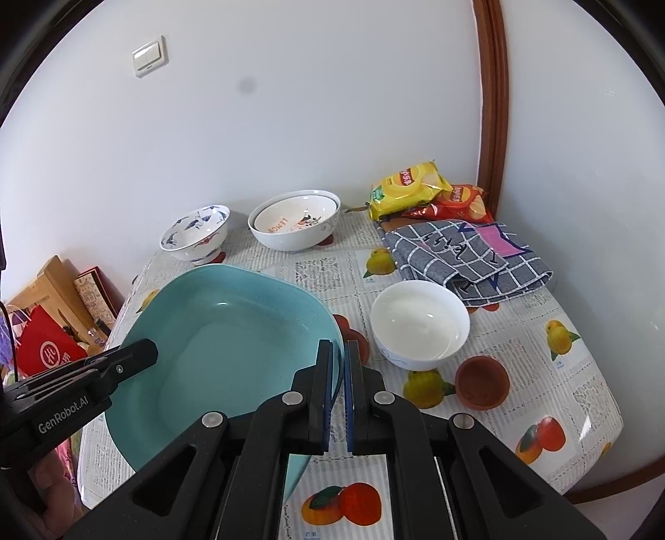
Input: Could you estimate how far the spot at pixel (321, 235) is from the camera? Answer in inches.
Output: That's 18.7 inches.
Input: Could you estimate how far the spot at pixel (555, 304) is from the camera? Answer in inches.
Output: That's 13.1 inches.
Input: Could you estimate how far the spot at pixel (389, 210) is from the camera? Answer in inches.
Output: That's 20.5 inches.
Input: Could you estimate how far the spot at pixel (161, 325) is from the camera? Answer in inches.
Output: That's 5.8 inches.
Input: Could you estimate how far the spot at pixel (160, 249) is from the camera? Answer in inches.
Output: That's 24.0 inches.
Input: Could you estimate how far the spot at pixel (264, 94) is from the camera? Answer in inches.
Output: That's 17.2 inches.
